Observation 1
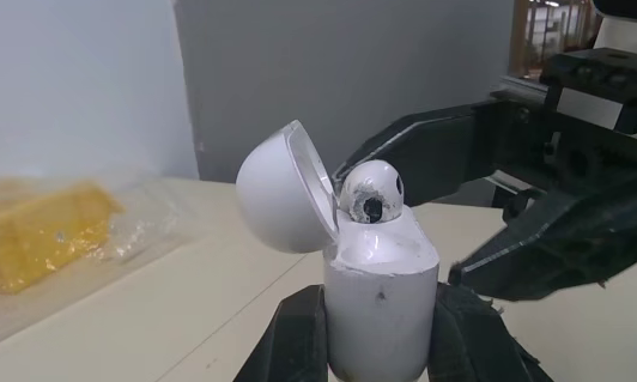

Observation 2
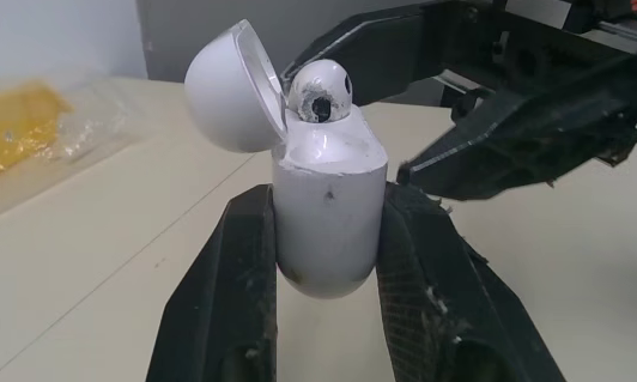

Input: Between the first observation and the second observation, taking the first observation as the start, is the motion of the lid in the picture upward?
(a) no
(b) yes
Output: (b) yes
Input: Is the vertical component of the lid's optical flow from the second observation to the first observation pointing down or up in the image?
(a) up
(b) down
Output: (b) down
